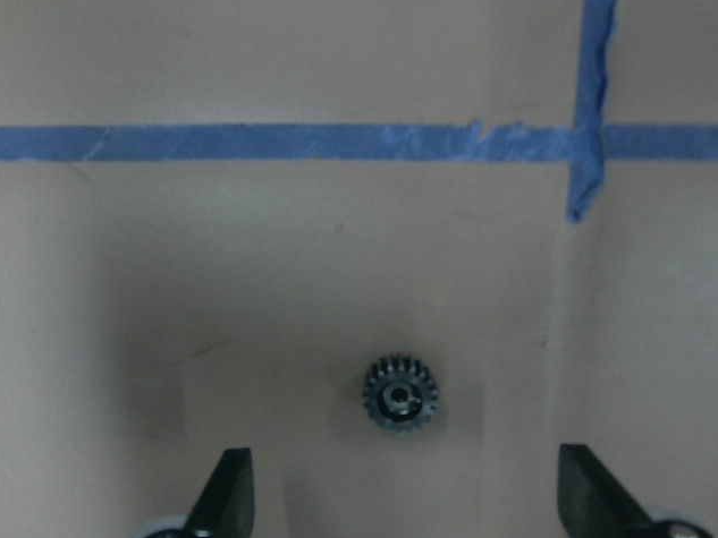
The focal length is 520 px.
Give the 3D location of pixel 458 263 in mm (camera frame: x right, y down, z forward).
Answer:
(29, -2, 150)

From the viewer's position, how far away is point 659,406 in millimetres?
157

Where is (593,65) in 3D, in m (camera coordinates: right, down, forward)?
(0.063, -0.055, 0.140)

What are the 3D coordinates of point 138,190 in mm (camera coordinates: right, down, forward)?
(-62, -22, 149)

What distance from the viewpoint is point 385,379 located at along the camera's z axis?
0.509ft

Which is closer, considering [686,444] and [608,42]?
[608,42]

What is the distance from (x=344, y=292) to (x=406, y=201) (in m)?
0.032

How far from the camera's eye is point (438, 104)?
0.143 metres

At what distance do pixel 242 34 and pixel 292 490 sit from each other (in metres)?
0.136

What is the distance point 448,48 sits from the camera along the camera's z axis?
14.0cm

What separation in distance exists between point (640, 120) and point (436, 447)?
111 millimetres

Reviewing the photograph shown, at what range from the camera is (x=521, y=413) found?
0.520 feet

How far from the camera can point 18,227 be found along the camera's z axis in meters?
0.152

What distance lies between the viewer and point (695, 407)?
0.514ft

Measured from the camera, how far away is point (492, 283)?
0.151 metres

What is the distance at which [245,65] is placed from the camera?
14.2 cm

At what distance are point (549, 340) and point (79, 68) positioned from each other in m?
0.153

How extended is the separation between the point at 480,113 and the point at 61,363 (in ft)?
0.469

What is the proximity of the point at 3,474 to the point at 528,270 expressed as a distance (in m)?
0.175
